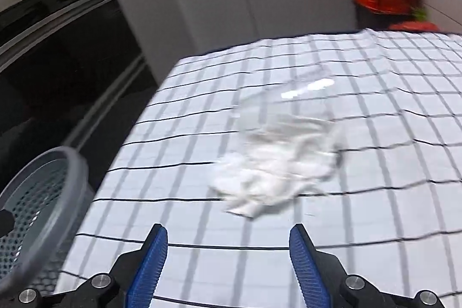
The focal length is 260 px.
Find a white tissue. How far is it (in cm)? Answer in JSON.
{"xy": [282, 159], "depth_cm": 21.1}
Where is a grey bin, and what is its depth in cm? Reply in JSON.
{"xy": [48, 198], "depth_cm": 42.0}
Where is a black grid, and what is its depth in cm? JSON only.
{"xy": [444, 198], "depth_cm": 15.6}
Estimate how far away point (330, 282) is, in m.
0.077
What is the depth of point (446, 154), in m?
0.182
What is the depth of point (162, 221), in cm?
23.2
